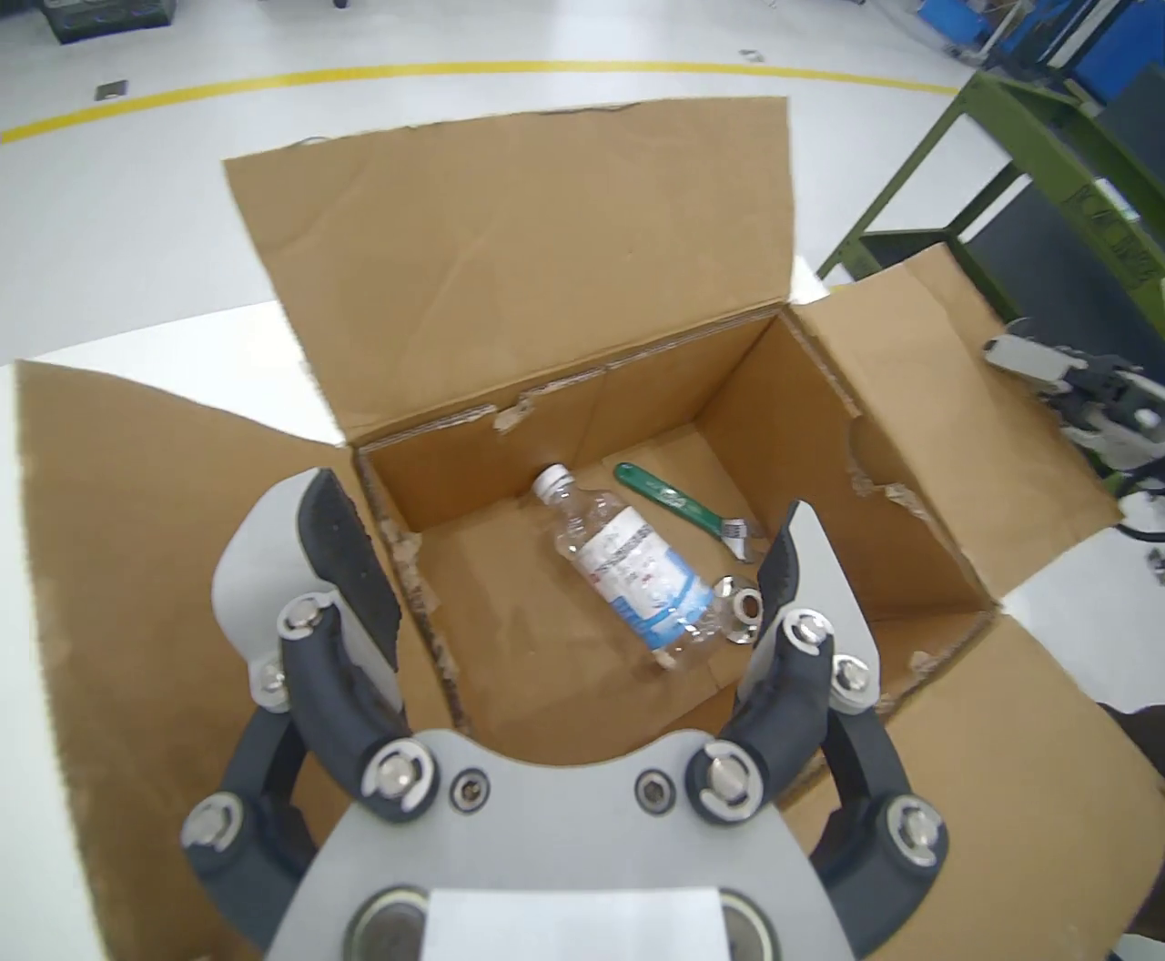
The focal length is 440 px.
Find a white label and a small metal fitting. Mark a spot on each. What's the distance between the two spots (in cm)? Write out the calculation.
White label: pixel (629, 561), depth ≈ 30.1 cm
Small metal fitting: pixel (653, 785), depth ≈ 5.9 cm
Offset across the image ≈ 3.3 cm
Depth offset = 30.1 - 5.9 = 24.2 cm
Total distance = √(offset across the image² + depth offset²) = √(3.3² + 24.2²) = 24.4 cm
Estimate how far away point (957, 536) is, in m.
0.262
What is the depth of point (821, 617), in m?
0.085
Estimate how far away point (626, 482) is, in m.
0.402
